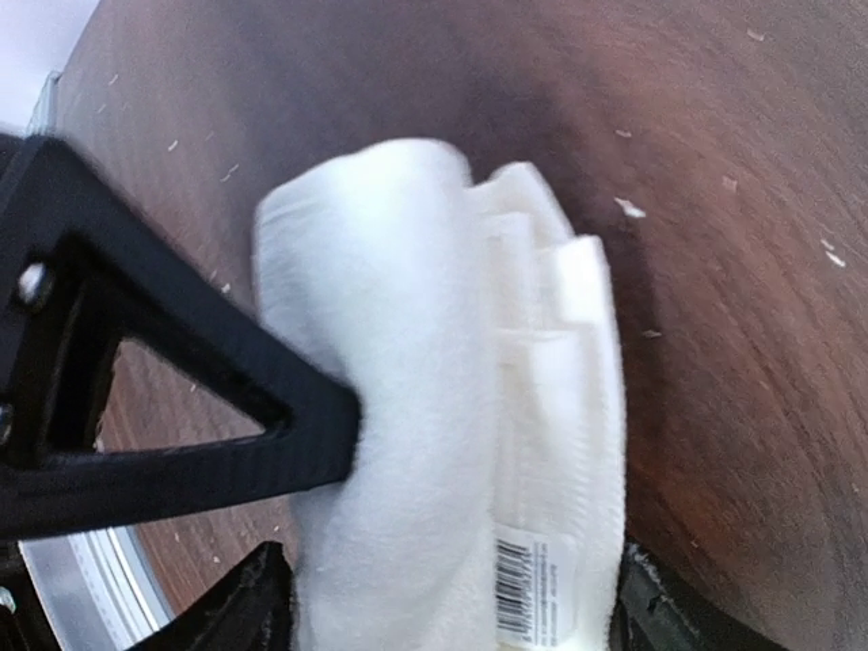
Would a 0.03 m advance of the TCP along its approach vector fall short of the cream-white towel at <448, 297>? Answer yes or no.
No.
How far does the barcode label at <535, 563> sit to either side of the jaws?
18 mm to the right.
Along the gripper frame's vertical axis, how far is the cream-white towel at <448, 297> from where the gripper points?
59 mm up.
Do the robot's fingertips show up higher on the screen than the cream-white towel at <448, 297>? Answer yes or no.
No.
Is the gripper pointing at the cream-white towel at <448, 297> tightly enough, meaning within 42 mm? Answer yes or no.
No.
